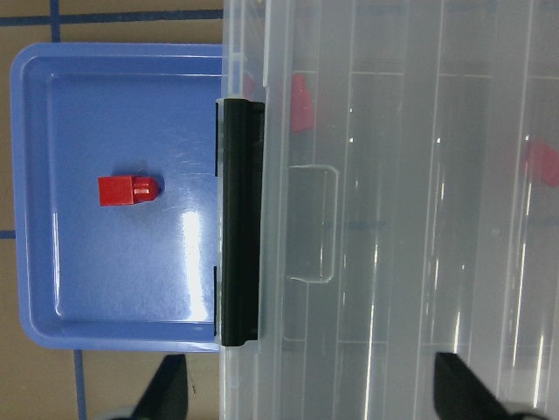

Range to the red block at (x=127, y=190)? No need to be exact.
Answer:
43 cm
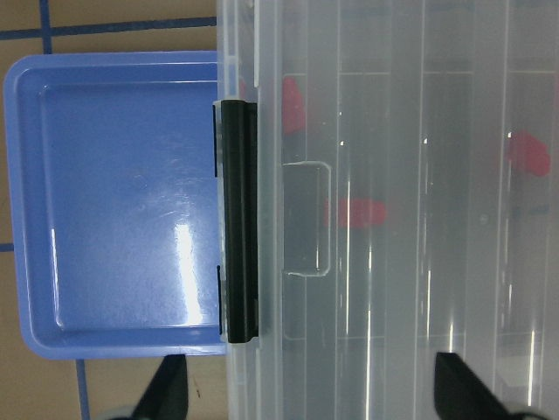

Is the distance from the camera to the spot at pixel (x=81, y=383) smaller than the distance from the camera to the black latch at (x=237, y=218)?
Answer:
No
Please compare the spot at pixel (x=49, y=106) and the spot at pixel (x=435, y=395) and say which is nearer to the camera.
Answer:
The spot at pixel (x=435, y=395)
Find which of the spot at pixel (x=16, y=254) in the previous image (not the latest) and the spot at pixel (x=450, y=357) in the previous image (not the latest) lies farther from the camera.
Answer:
The spot at pixel (x=16, y=254) in the previous image (not the latest)
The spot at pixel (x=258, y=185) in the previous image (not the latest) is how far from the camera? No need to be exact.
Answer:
30 cm
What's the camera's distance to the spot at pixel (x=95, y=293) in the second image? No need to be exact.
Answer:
47 cm
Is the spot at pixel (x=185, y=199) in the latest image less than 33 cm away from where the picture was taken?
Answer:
No
